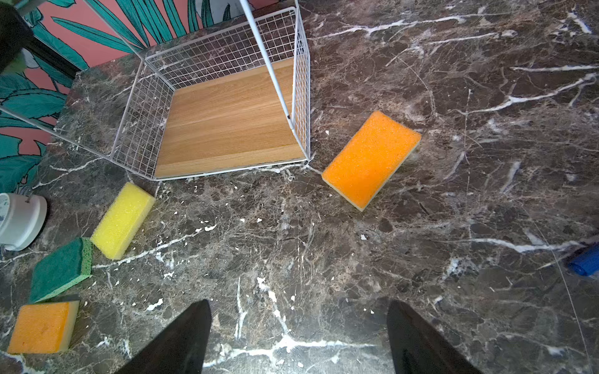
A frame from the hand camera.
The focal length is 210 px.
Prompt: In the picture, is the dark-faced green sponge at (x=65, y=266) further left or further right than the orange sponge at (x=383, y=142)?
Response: left

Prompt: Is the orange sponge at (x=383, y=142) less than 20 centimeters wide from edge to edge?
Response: Yes

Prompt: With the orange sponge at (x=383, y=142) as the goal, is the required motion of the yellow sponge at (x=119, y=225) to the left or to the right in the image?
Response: right

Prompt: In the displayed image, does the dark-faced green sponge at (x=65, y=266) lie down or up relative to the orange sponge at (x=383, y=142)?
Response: down

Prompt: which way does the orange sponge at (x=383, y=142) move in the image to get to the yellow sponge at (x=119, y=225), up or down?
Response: down

